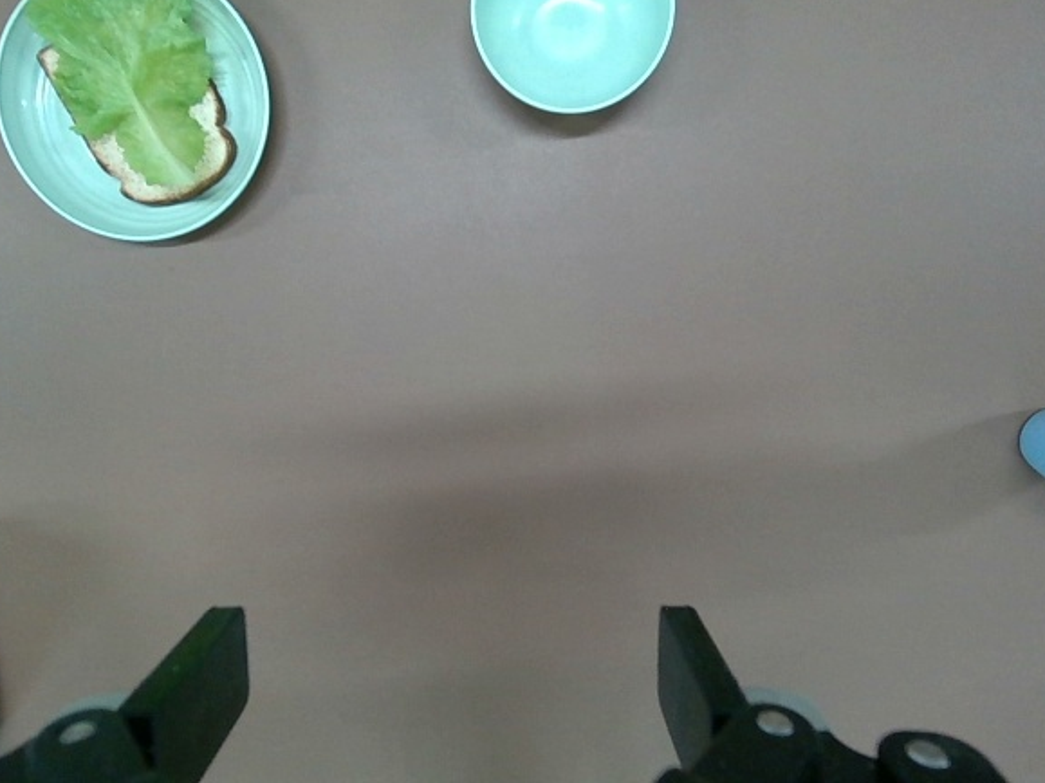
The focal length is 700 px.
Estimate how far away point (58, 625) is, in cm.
58.4
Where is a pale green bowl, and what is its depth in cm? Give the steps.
Pixel: (574, 11)
Edge pixels: (470, 16), (675, 16)
Size in the image = 675 − 470 = 205 px
Physical size ≈ 13.7 cm
Distance = focal length × physical size / size in the image = 700 × 13.7 / 205 = 46.8 cm
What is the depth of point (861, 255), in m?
0.530
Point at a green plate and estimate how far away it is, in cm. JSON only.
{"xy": [24, 134], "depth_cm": 51.0}
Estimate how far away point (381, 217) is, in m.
0.530
